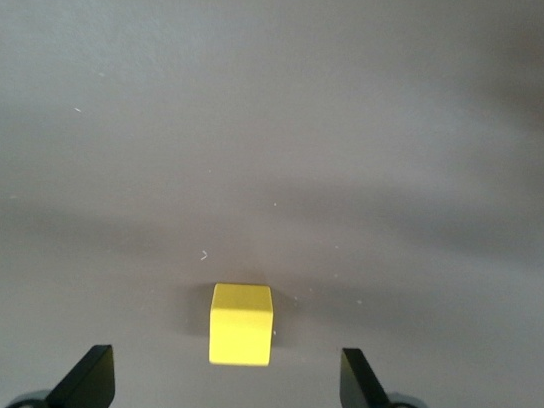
Q1. Compared with pixel x=23, y=350, is the block at x=240, y=324 closer to the camera? Reply YES or NO.
A1. YES

Q2. What is the distance between the camera and pixel x=67, y=99 in millimeters?
A2. Approximately 305 mm.

Q3. Would you say pixel x=317, y=405 or pixel x=349, y=33 is farther from the camera?
A3. pixel x=317, y=405

Q4. Relative to the camera, is pixel x=244, y=27 farther off than pixel x=351, y=330? Reply YES or NO.
A4. NO

Q5. Let me know the depth of pixel x=401, y=117. (in millimeters)
A5. It's 321 mm away.

